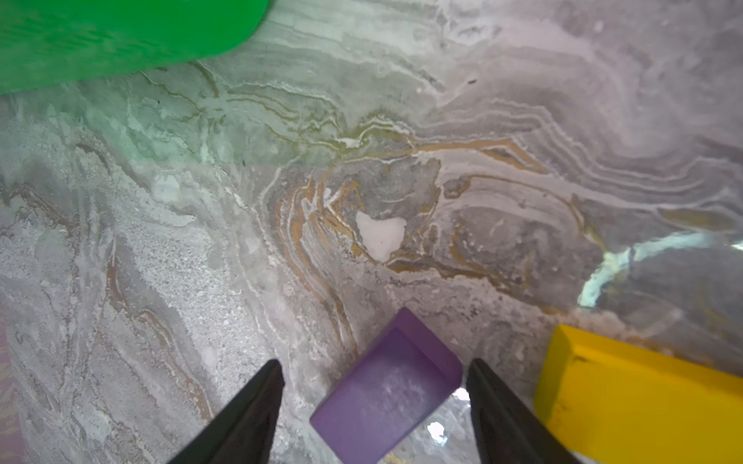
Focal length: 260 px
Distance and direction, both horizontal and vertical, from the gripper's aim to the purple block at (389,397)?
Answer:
right by 6mm, down by 6mm
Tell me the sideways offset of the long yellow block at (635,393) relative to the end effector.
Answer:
right by 69mm
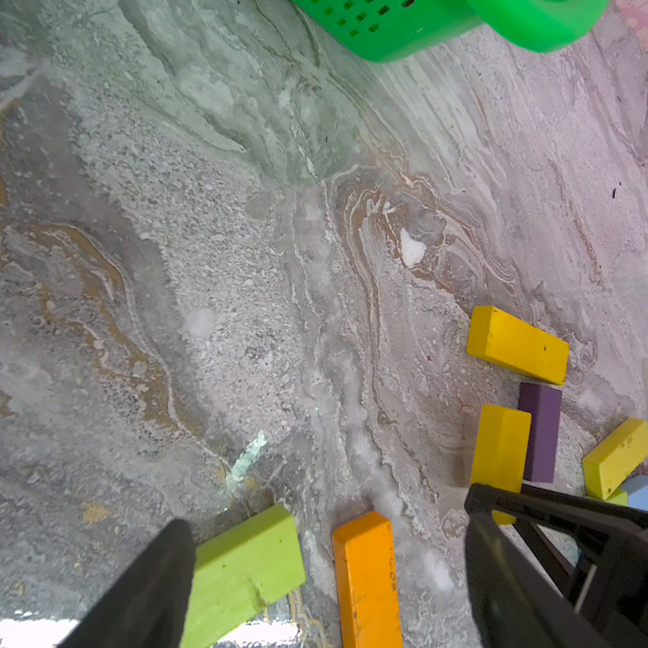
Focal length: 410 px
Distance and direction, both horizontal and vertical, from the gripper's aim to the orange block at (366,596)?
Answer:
right by 18mm, down by 115mm
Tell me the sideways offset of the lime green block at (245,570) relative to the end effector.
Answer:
left by 34mm
